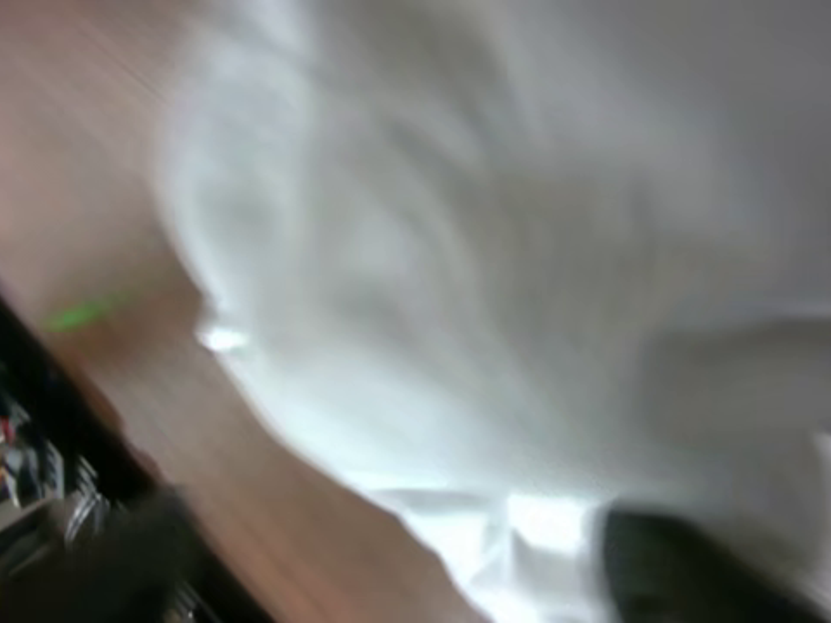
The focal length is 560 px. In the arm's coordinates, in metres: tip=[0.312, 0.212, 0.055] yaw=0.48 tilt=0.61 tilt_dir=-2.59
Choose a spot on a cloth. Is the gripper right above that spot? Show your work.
Cloth: pixel (560, 222)
Going straight down, the gripper lands at: (534, 360)
Gap right in the image ≈ 0.001 m
Gap up in the image ≈ 0.035 m
Image right, in the arm's axes = (cos(yaw), sin(yaw)) = (cos(0.48), sin(0.48)) = (0.887, 0.462)
Image up, in the arm's axes = (-sin(yaw), cos(yaw)) = (-0.462, 0.887)
Move = gap right × image right + gap up × image up = 0.001 × (0.887, 0.462) + 0.035 × (-0.462, 0.887) = (-0.015, 0.032) m
Target = tip + move = (0.312, 0.212) + (-0.015, 0.032) = (0.297, 0.244) m
Length of the move = √((-0.015)² + 0.032²) = 0.035 m
Lined up (within 0.02 m)? 0.035 ≥ 0.02, so no
